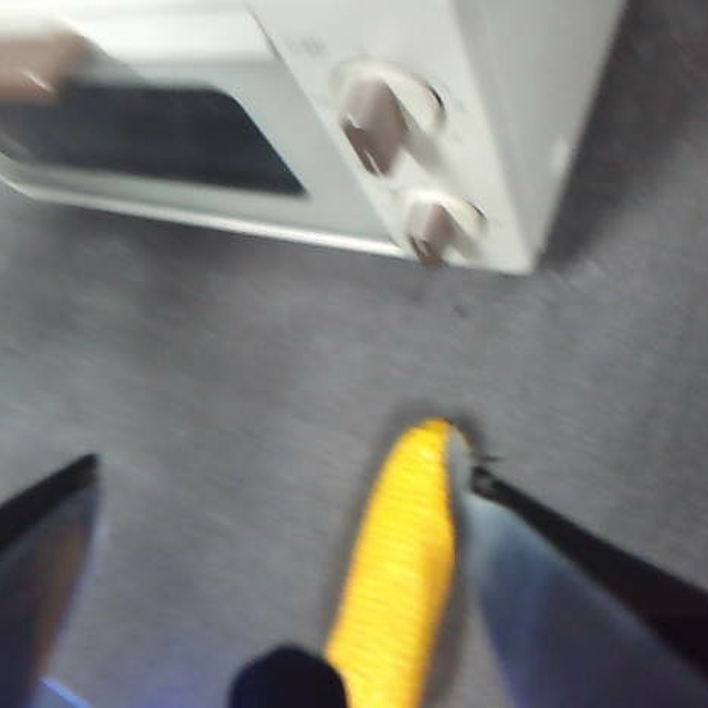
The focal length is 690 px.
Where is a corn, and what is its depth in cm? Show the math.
Location: (395, 571)
Opposite edges: (352, 551), (455, 580)
Span in pixels = sqrt((455 - 352)**2 + (580 - 551)**2) = 107 px
Real span ~ 4.6 cm
Distance = focal length * real span / span in pixels = 690 * 4.6 / 107 = 29.7 cm
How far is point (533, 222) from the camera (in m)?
0.291
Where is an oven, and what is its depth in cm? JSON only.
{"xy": [235, 66], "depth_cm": 23.9}
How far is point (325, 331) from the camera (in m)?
0.378
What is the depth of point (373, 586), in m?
0.288
